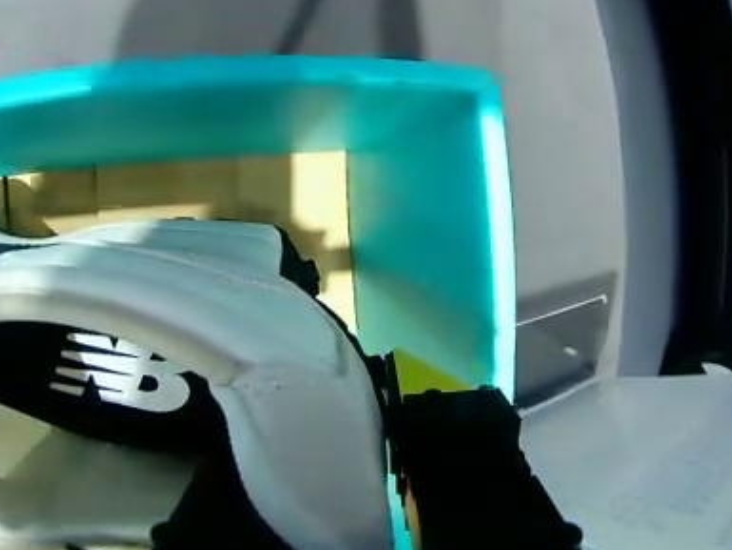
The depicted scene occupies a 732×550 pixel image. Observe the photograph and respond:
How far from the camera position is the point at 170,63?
0.07 metres

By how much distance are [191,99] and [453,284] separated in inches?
3.90

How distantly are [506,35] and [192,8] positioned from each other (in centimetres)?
23.0

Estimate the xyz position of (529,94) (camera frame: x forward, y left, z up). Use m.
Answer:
(0.273, -0.128, 0.138)

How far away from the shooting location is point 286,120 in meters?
0.13

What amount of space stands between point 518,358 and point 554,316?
1.91 inches

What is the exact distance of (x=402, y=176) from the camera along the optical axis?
16.0 centimetres

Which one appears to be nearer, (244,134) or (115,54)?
(244,134)

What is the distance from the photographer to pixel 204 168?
20.4 cm

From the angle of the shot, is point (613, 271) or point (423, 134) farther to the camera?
point (613, 271)

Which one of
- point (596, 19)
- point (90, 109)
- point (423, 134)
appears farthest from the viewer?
point (596, 19)

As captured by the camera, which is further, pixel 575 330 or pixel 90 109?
pixel 575 330

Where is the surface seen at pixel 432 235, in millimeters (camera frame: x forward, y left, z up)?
(143, -24, 14)

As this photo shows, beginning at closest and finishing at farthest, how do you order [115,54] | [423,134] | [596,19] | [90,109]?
[90,109] < [423,134] < [115,54] < [596,19]

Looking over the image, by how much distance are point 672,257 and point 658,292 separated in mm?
199

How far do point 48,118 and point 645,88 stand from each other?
201.8 cm

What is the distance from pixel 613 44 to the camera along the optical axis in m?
1.26

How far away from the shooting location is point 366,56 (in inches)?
8.88

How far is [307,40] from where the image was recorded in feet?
0.69

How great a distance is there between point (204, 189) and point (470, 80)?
0.525 ft

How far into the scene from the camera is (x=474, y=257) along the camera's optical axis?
12.0cm

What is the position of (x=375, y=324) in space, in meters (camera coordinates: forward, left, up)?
(0.216, -0.005, -0.027)

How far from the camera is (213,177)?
0.21 metres
